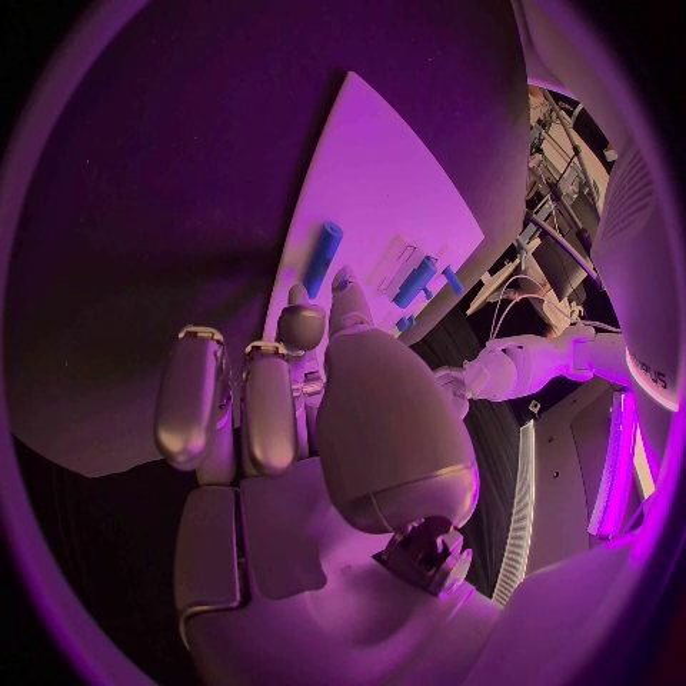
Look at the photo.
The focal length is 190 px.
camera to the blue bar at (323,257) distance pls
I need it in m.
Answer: 0.121 m
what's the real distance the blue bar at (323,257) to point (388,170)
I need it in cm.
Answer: 6.6 cm
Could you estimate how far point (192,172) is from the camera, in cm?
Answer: 5.9 cm
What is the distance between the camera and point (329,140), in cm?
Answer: 7.8 cm
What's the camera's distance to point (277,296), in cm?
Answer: 14.6 cm
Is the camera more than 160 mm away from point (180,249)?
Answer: no
